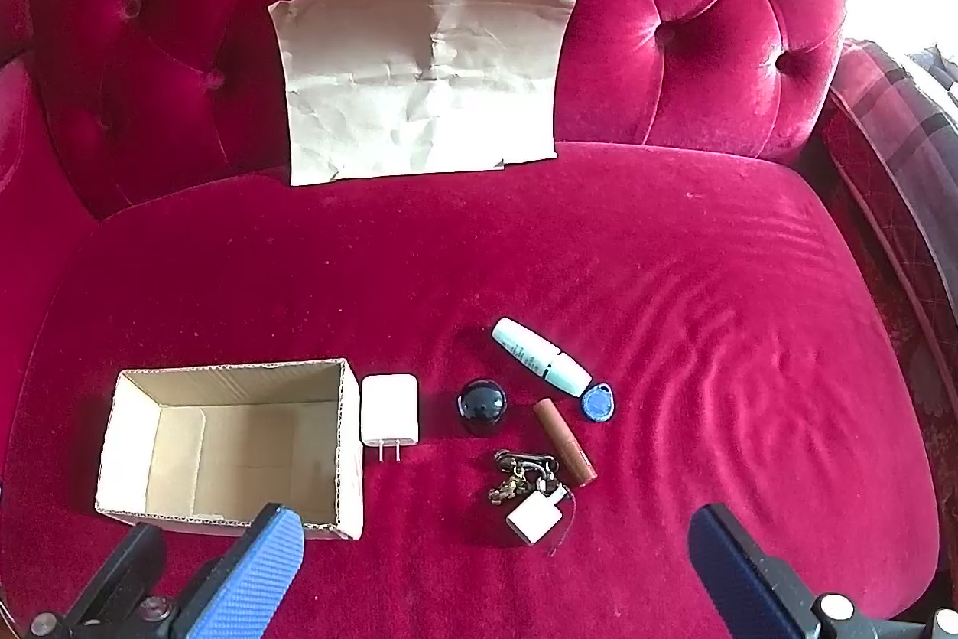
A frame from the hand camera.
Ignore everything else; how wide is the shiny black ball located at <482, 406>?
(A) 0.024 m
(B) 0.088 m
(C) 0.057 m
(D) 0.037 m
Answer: (D)
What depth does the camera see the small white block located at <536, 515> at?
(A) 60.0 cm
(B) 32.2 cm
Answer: (B)
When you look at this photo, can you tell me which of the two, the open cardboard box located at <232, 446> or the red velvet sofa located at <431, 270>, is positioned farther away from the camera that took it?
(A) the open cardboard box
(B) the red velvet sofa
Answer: (B)
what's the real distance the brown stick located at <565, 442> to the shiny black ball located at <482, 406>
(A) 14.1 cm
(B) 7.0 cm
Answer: (B)
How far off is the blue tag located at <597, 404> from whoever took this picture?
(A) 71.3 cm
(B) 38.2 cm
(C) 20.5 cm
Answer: (B)
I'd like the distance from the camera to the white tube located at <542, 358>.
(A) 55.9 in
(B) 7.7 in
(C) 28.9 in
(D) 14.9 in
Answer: (D)
